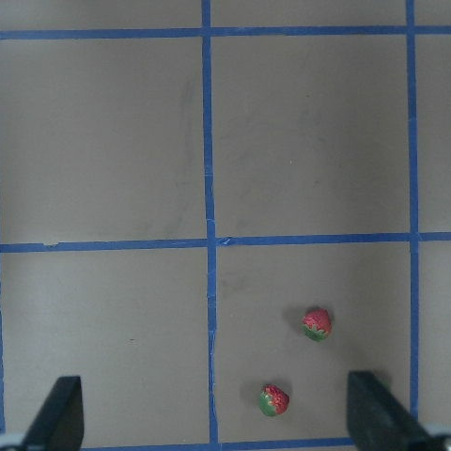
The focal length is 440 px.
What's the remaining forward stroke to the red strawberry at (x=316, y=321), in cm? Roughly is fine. It's 32 centimeters.
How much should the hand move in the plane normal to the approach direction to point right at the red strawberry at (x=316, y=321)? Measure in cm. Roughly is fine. Go 14 centimeters right and 8 centimeters down.
